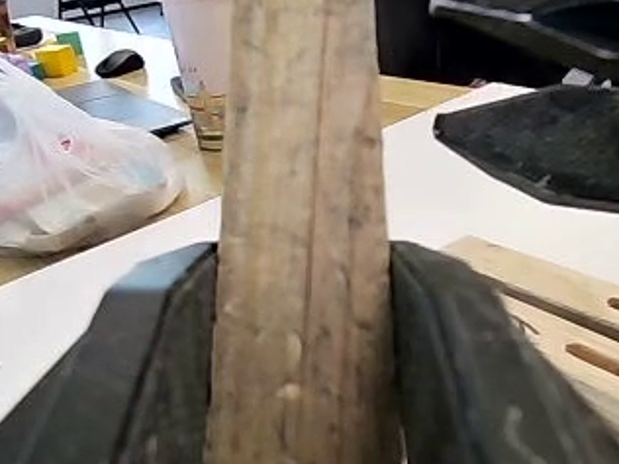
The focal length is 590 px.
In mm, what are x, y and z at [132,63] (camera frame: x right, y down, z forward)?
(-293, -279, 955)

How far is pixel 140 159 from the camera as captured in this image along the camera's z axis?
487 millimetres

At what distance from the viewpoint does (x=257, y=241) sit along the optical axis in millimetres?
91

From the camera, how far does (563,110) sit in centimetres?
14.5

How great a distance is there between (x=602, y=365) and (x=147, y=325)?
0.838 ft

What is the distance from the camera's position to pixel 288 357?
3.40 inches

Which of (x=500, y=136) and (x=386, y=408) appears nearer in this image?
(x=386, y=408)

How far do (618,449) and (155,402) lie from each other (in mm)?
47

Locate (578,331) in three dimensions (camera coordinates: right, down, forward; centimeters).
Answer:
(12.6, 4.6, 28.7)

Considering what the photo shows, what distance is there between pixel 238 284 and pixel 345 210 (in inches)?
0.79

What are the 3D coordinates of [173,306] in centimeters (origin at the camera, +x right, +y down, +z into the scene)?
(-1.7, 0.9, 7.6)

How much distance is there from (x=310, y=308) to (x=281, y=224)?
1.4 cm

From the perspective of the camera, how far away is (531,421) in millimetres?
61

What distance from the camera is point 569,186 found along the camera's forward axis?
0.452ft

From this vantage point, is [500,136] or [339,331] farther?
[500,136]

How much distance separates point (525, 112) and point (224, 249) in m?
0.091

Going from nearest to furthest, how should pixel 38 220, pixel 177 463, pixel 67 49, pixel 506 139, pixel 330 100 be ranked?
1. pixel 177 463
2. pixel 330 100
3. pixel 506 139
4. pixel 38 220
5. pixel 67 49

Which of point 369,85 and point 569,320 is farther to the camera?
point 569,320

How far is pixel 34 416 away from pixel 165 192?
45.2 cm

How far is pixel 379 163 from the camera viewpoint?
94 millimetres

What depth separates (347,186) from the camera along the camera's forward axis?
9.3 cm

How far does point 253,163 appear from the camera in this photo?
0.094 metres

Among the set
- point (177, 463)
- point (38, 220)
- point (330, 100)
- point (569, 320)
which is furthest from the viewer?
point (38, 220)
